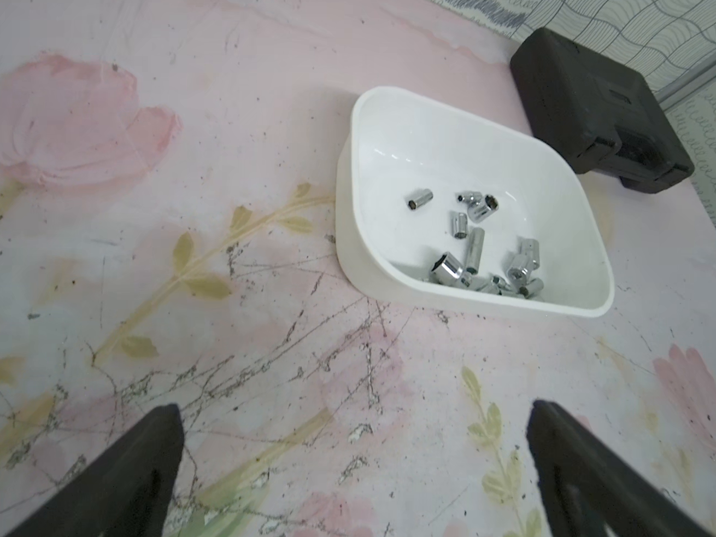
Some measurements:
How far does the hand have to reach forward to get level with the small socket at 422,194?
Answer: 27.0 centimetres
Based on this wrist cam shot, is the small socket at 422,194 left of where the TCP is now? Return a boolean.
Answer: false
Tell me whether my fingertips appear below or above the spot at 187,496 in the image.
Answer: above
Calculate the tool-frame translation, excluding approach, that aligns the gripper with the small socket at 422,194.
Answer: right 6.6 centimetres; down 5.7 centimetres
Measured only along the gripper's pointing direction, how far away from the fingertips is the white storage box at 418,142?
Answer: 28.6 centimetres
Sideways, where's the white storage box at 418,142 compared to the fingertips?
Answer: right 6.1 centimetres
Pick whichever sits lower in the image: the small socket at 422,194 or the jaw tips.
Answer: the jaw tips
